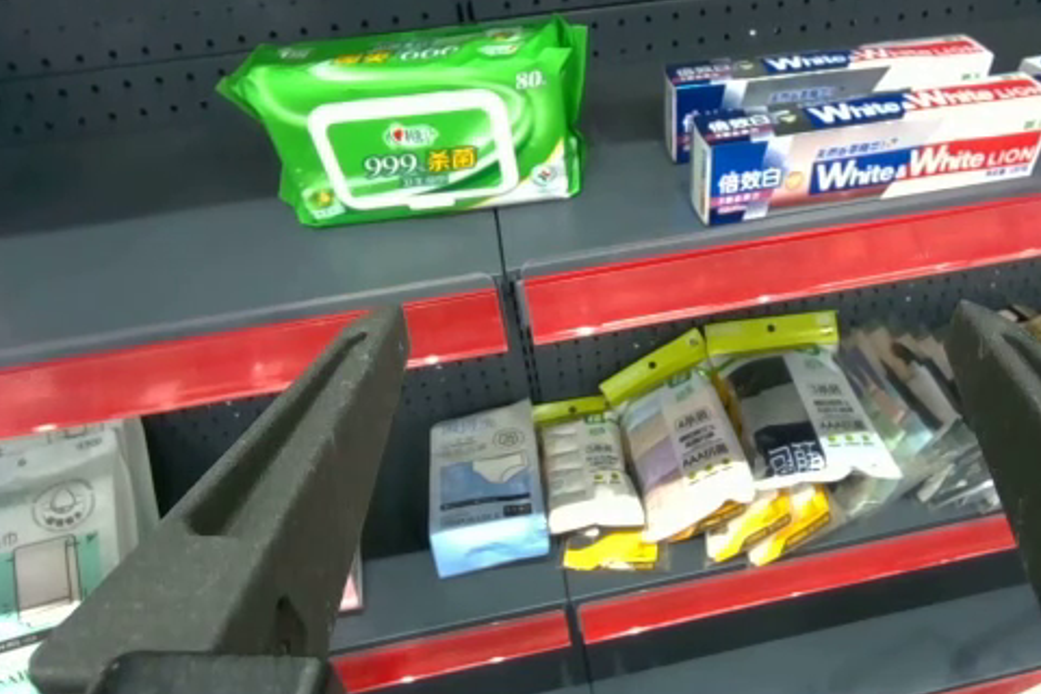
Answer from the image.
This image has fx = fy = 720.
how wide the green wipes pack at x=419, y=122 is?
109 mm

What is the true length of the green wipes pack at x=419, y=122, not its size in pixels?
182 mm

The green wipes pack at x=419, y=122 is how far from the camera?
421 mm

